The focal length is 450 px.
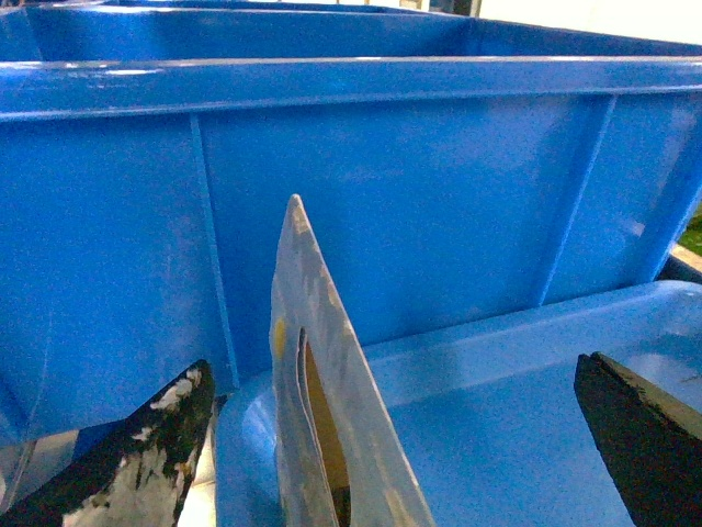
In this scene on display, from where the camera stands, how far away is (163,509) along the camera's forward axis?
7.8 centimetres

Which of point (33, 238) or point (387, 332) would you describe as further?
point (387, 332)

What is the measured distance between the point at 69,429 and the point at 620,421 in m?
0.237

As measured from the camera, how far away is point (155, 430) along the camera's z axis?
2.92 inches

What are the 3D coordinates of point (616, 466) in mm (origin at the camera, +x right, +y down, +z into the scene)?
(53, 40, 90)

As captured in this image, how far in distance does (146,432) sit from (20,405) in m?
0.176

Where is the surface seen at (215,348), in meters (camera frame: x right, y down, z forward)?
(-0.071, 0.037, 0.215)

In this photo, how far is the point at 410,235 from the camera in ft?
0.732

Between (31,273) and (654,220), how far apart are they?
339 millimetres

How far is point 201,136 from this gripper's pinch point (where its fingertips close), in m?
0.113

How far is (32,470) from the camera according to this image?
0.721 feet

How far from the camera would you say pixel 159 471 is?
7.6cm

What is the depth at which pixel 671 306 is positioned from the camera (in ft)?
0.980

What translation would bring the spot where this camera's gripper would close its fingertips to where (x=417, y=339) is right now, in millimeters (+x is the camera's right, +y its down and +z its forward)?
(24, 17, 157)

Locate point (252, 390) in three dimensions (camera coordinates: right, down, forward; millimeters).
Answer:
(-54, 59, 219)

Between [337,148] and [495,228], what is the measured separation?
0.107m

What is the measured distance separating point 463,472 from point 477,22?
0.524m

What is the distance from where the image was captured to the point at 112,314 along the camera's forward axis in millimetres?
187

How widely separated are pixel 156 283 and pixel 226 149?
66 millimetres

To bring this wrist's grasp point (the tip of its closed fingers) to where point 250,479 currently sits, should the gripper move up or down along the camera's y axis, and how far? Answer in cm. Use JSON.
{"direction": "down", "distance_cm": 6.6}

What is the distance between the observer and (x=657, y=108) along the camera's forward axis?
0.772ft

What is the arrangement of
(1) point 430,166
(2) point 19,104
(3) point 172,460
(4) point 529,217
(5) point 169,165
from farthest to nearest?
1. (4) point 529,217
2. (1) point 430,166
3. (5) point 169,165
4. (2) point 19,104
5. (3) point 172,460

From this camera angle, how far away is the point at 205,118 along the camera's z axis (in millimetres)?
155

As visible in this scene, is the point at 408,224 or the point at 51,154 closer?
the point at 51,154

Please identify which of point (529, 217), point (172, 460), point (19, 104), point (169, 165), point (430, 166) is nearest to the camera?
point (172, 460)

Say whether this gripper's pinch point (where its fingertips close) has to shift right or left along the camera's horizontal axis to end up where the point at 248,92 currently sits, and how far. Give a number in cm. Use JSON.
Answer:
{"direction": "left", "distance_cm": 4.7}
